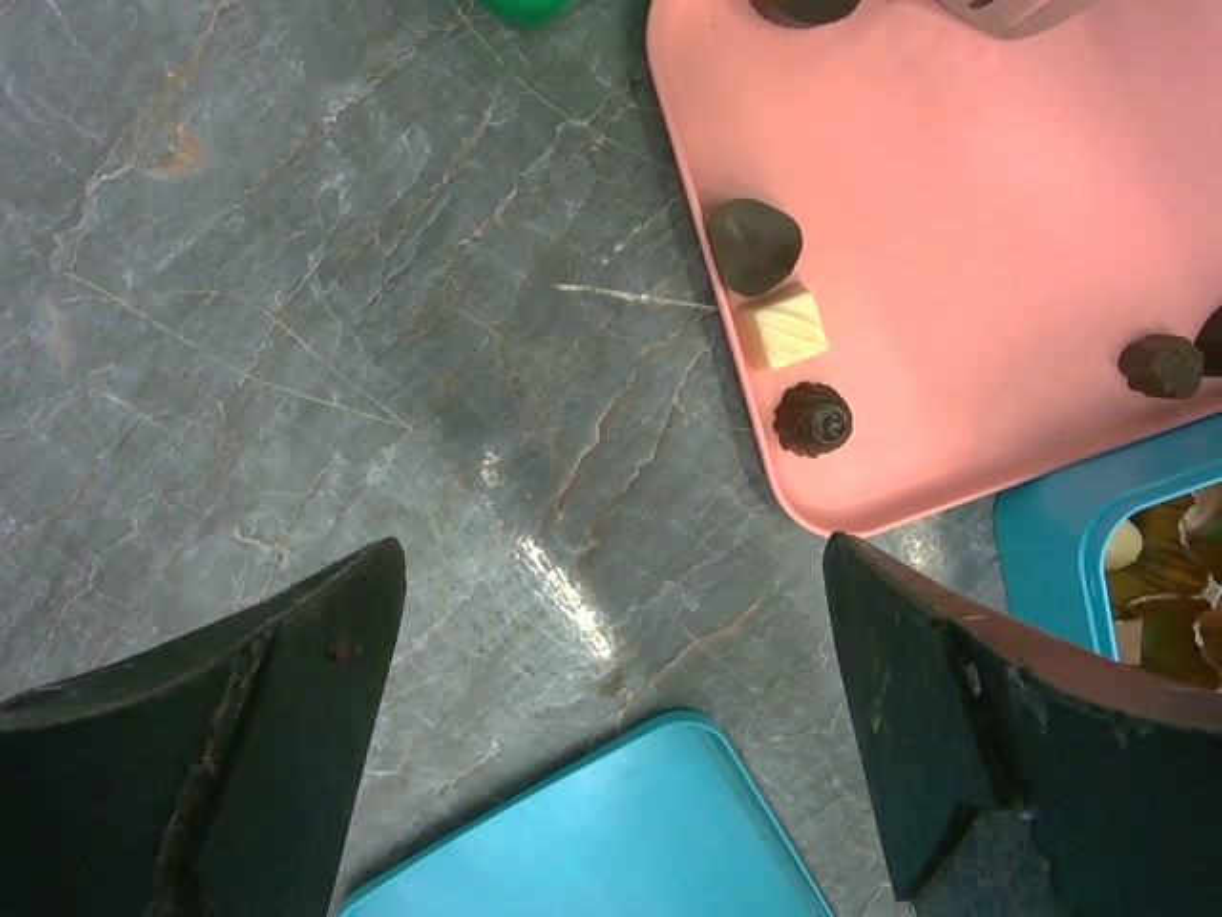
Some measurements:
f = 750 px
- After a vertical flip (top swapped with bottom), which half of the image would the dark swirl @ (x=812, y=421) be in, right or left? Format: JSON
- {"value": "right"}
- The dark swirl lands on which side, right or left, if the image is flipped side-to-side? Format: JSON
- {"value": "left"}
